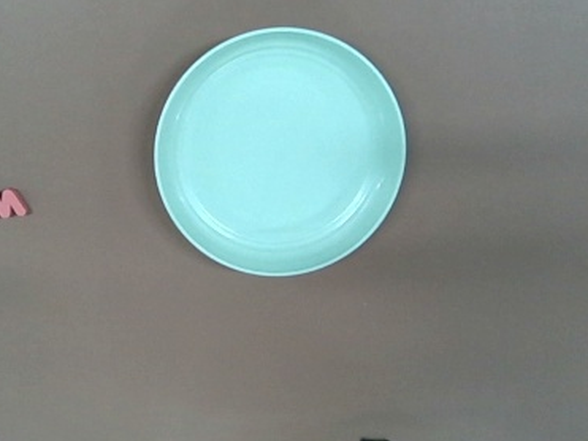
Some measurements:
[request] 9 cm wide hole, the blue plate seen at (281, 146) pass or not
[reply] no
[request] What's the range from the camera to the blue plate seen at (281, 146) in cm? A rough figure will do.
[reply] 50 cm
